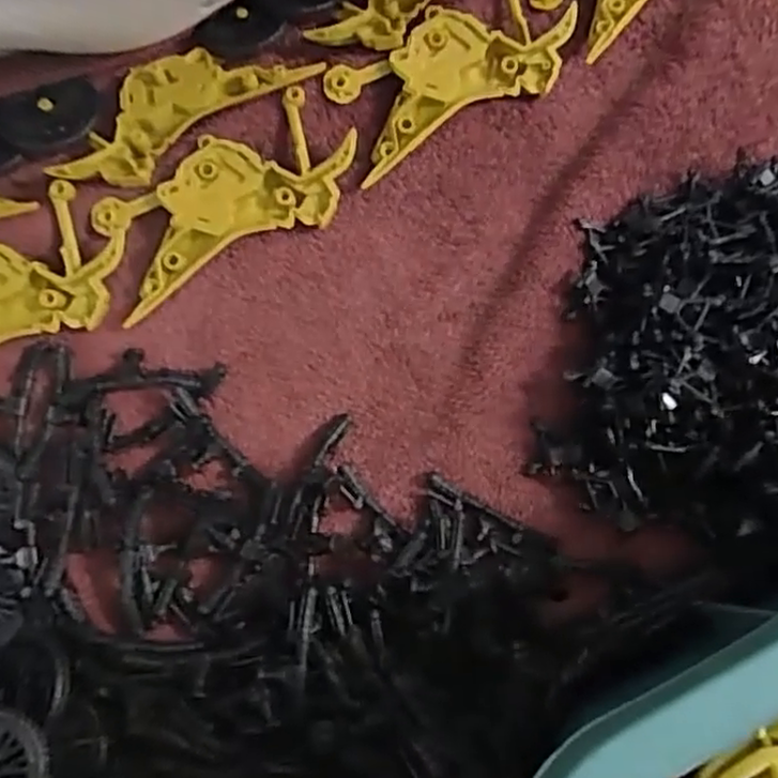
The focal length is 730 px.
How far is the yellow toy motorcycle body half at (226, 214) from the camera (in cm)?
27.8
